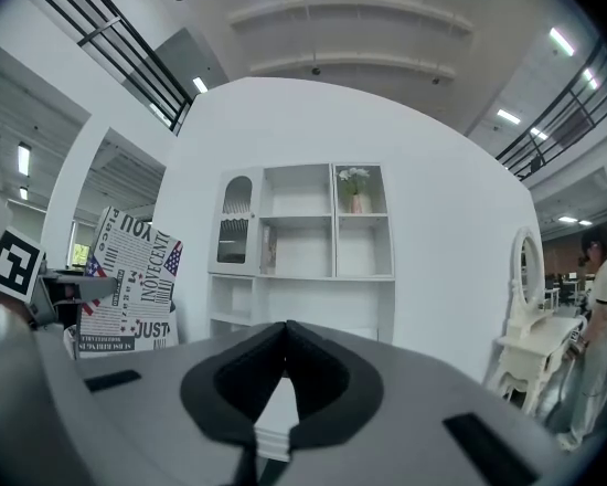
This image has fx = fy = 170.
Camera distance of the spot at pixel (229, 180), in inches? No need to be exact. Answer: Approx. 37 inches
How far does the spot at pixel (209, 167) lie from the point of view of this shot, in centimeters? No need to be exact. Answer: Approx. 127 centimeters
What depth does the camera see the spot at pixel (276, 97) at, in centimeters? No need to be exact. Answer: Approx. 134 centimeters
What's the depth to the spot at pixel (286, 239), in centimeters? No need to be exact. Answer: Approx. 108 centimeters
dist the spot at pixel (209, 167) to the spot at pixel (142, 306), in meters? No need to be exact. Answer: Approx. 1.43 meters
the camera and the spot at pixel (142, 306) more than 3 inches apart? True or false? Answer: True
